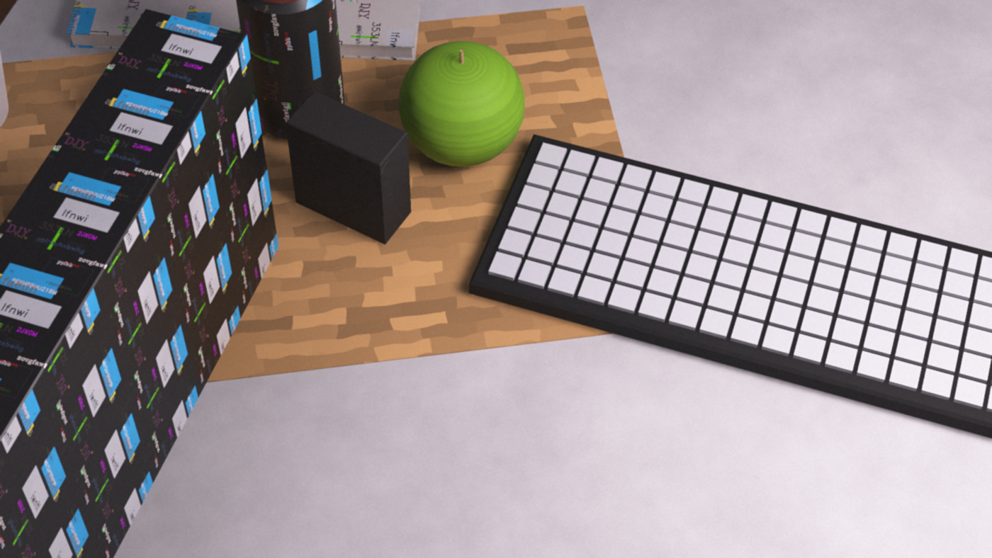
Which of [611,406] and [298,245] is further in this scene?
[298,245]

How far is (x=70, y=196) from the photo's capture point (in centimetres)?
81.9

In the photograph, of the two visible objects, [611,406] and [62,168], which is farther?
[611,406]

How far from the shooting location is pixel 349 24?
113.9 cm

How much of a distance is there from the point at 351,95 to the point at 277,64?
0.097 metres

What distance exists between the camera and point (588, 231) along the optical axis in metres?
1.027

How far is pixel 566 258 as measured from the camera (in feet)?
3.327

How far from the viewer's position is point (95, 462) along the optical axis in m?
0.845

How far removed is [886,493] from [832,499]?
0.031 metres

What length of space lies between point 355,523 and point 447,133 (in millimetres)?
257

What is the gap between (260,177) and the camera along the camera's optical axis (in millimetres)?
970

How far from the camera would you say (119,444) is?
2.853 feet

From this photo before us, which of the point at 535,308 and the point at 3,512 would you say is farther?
the point at 535,308

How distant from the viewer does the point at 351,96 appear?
111.7 centimetres

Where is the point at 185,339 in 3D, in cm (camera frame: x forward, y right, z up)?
(92.2, -17.4, -3.4)

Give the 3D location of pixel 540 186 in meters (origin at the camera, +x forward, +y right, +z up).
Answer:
(1.050, 0.029, 0.059)

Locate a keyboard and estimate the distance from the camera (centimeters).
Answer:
(747, 282), 100.5 centimeters

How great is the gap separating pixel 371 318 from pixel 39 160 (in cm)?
25.6
